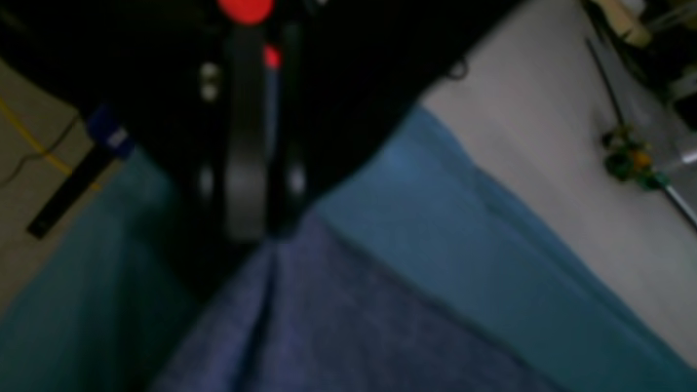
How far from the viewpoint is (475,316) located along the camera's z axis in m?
0.291

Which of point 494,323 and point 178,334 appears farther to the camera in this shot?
point 494,323

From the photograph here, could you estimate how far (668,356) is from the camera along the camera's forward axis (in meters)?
0.456

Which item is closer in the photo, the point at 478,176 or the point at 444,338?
the point at 444,338

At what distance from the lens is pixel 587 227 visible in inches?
18.59

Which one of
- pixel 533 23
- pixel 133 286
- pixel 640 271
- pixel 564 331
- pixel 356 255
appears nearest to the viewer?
pixel 133 286

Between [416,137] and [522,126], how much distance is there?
0.681 ft

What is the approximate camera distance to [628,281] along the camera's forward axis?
1.560 ft

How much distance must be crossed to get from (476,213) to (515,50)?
32.2cm

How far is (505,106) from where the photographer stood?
0.483 metres

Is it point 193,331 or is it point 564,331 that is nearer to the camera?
point 193,331

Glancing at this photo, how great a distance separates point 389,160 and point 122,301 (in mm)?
179

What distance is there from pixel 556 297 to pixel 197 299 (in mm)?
273

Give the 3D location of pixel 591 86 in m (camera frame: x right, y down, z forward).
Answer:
(0.313, -0.148, 0.741)

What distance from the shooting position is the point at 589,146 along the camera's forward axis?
59.9cm

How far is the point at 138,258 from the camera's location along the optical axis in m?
0.151

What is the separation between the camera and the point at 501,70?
528 millimetres

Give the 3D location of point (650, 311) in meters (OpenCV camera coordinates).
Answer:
(0.237, 0.090, 0.481)

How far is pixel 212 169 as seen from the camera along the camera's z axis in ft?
0.286

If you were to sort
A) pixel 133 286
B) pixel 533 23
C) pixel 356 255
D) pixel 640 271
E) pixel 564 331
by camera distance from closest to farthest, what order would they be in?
1. pixel 133 286
2. pixel 356 255
3. pixel 564 331
4. pixel 640 271
5. pixel 533 23

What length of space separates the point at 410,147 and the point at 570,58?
525 millimetres

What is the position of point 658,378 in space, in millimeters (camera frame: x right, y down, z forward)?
(209, 124, 419)
